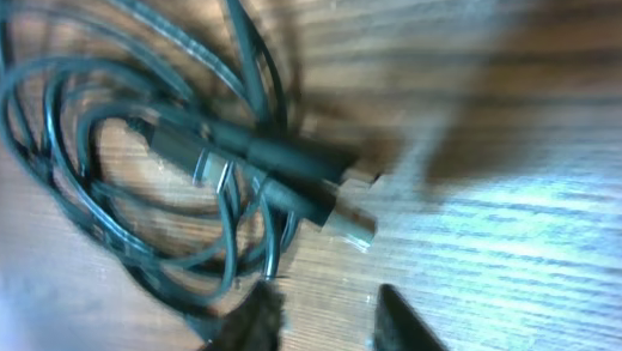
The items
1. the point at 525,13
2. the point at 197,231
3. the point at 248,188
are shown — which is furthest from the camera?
the point at 197,231

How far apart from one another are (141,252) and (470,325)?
14.5cm

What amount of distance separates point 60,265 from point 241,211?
178 millimetres

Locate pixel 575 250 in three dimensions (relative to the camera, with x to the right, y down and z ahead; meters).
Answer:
(0.068, 0.019, 0.095)

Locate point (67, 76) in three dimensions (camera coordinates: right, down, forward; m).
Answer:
(-0.091, -0.037, 0.149)

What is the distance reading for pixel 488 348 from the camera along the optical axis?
126mm

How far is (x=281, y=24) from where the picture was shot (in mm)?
100

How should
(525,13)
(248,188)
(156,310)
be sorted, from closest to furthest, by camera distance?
1. (525,13)
2. (248,188)
3. (156,310)

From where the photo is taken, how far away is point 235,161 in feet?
0.372

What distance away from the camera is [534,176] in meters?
0.091

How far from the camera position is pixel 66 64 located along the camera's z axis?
145mm

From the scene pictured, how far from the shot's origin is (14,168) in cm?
21.1

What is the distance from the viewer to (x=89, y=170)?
0.173 meters

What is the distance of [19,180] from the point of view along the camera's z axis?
0.215m

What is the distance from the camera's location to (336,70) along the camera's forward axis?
10.0 centimetres

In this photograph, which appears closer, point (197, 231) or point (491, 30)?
point (491, 30)

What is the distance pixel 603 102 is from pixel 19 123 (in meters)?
0.220

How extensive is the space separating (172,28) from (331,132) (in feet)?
0.185

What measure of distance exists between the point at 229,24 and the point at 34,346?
0.414m

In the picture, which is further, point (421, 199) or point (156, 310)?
point (156, 310)

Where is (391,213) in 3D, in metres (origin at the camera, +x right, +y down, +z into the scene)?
(0.024, 0.011, 0.116)

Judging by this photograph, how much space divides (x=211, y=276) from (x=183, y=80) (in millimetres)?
89
